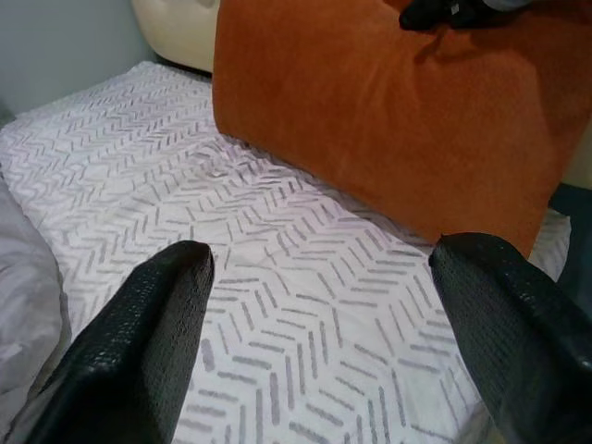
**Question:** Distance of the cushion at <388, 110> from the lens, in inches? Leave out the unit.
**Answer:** 13.2

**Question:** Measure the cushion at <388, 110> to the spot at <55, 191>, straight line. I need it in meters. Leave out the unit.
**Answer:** 0.458

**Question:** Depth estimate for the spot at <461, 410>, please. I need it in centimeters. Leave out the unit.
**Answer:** 26.7

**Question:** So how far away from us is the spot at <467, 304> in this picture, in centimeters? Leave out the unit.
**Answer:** 8.2

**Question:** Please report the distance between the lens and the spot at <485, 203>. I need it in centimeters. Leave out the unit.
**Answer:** 30.3

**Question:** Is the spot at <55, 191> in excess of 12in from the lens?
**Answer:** Yep

